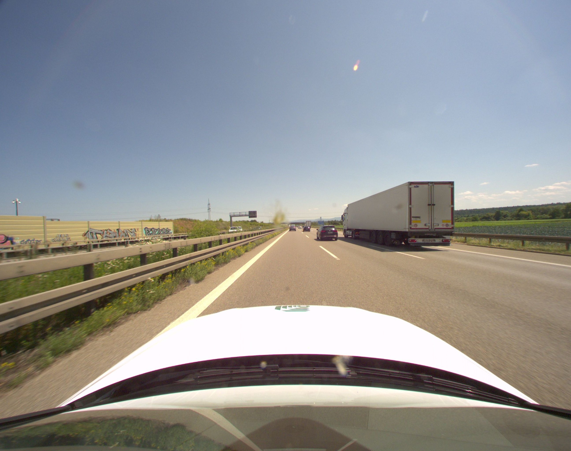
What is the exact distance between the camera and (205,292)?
200 inches

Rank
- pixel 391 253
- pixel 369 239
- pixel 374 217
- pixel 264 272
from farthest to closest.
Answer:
pixel 369 239 → pixel 374 217 → pixel 391 253 → pixel 264 272

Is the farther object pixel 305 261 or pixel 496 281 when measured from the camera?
pixel 305 261

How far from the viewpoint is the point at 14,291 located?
3131 mm

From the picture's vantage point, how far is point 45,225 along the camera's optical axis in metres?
24.1

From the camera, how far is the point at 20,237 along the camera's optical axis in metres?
21.8

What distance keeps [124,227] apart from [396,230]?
40347mm

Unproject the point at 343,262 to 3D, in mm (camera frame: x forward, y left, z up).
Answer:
(9021, -2292, -1588)

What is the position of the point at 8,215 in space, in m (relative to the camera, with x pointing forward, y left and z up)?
(21.02, 27.61, 0.81)

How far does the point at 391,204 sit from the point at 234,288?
41.9 feet

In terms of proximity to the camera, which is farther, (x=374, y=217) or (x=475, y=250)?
(x=374, y=217)

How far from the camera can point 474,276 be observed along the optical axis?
6326mm

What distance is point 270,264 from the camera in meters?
8.60

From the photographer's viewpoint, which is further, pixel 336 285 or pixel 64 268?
pixel 336 285

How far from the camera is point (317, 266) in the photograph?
820 centimetres

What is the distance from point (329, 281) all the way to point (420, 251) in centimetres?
899

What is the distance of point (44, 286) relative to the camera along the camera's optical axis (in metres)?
3.41

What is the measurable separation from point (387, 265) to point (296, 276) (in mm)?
3891

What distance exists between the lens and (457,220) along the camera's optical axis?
11.0 meters

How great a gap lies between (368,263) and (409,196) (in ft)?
19.7

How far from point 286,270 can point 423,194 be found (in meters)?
8.75

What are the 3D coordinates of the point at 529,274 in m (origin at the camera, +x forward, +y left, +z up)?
(6.43, -7.23, -1.50)

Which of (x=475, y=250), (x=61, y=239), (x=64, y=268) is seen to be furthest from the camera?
(x=61, y=239)
